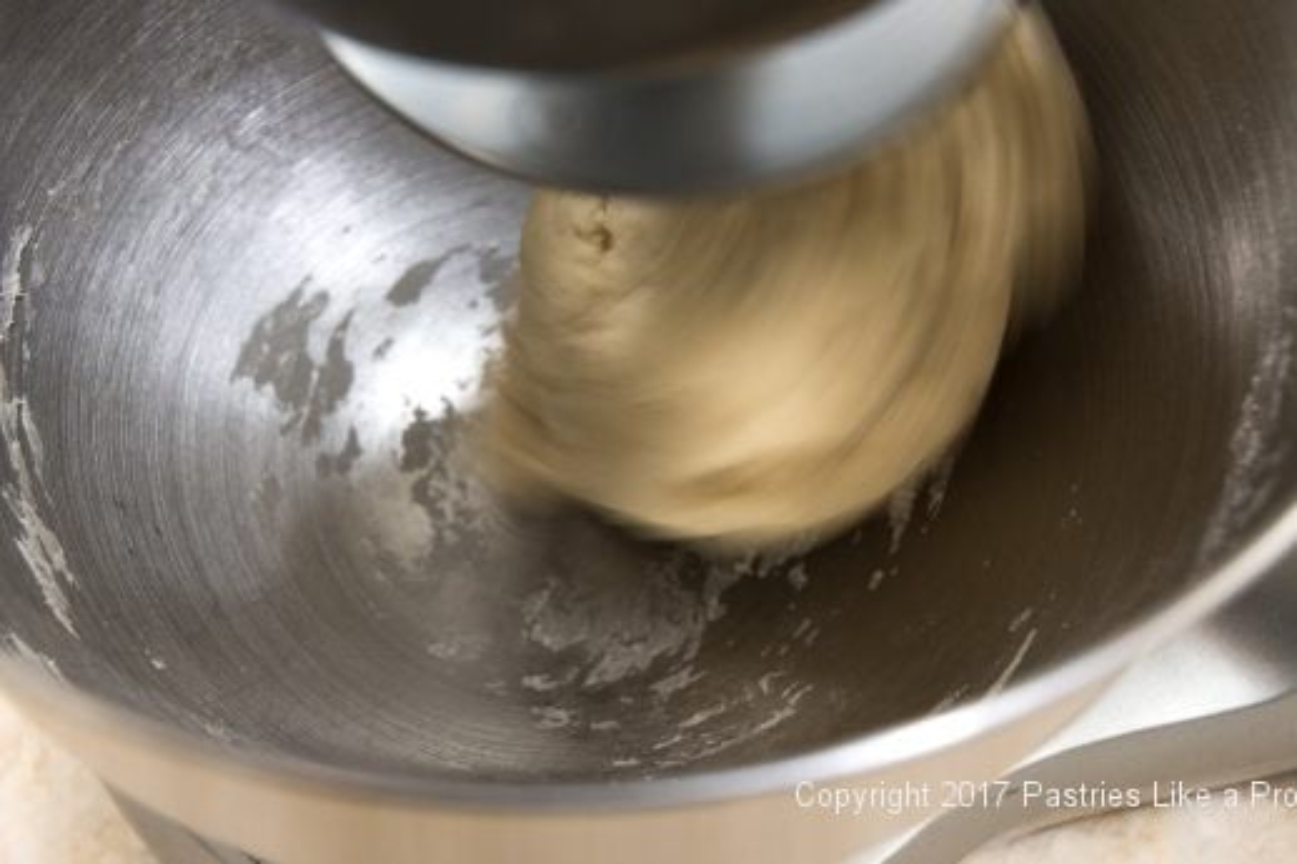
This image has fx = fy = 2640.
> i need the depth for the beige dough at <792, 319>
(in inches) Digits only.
19.6
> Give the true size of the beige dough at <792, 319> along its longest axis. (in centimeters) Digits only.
12.5
